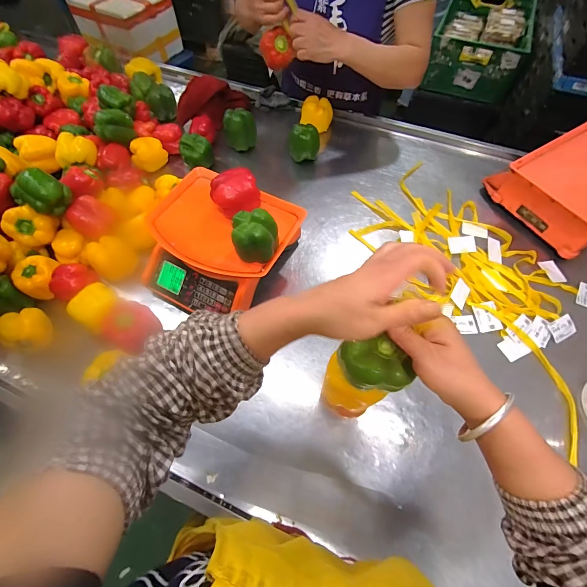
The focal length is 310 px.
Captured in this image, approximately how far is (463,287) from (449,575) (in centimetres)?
49.1

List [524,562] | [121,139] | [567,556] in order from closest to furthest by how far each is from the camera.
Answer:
[567,556]
[524,562]
[121,139]

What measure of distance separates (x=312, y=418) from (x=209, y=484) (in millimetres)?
200

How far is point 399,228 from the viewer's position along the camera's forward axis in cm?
76.3

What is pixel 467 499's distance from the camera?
1.630ft

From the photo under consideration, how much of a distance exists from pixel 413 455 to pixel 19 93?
130.1cm

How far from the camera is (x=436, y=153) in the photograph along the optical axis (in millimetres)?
950

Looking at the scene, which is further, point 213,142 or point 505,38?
point 505,38

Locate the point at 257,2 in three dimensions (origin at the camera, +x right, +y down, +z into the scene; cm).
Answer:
(-8.2, -66.1, 70.1)

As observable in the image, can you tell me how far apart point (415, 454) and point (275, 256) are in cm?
42.7

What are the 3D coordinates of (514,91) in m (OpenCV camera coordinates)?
(0.981, -0.897, 1.368)

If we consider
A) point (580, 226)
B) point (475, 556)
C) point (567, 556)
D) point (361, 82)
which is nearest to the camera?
point (567, 556)

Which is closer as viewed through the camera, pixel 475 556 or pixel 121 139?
pixel 475 556

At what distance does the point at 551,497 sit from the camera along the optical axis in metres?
0.245

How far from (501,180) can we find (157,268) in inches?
33.06

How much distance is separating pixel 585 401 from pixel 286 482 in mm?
555

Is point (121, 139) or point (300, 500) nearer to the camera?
point (300, 500)

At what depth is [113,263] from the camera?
0.707m

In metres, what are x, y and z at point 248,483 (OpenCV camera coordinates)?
(-0.076, 0.318, 0.515)

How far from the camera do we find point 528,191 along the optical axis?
0.702 metres

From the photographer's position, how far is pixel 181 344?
274 millimetres

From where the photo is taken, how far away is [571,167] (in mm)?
709

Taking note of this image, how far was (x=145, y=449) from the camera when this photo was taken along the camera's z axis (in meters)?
0.250
